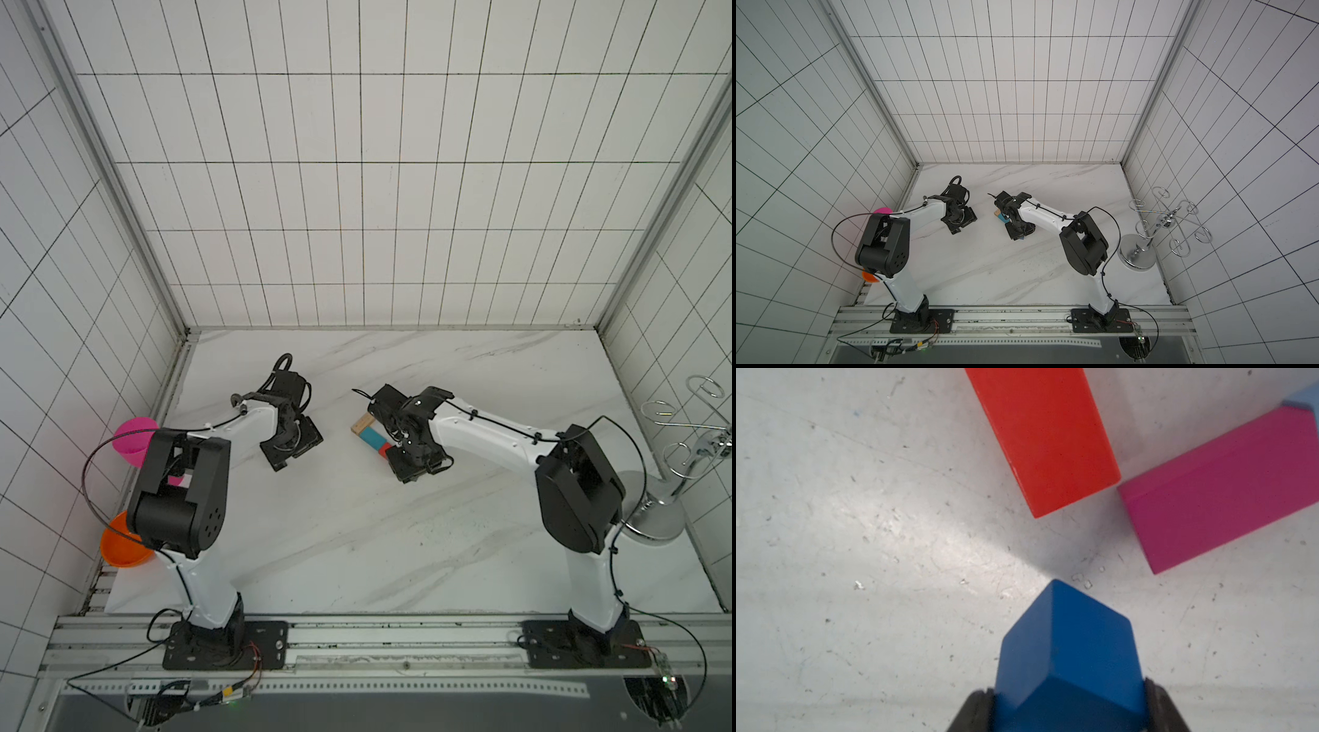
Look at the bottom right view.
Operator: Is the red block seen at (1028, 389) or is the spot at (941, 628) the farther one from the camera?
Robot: spot at (941, 628)
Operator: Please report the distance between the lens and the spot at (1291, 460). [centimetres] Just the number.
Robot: 9.6
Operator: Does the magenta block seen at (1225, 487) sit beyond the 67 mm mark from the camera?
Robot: yes
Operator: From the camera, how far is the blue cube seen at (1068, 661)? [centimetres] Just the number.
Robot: 8.3
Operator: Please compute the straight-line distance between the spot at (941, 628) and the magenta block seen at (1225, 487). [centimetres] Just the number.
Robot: 11.4
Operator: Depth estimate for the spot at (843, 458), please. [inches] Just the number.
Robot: 4.8
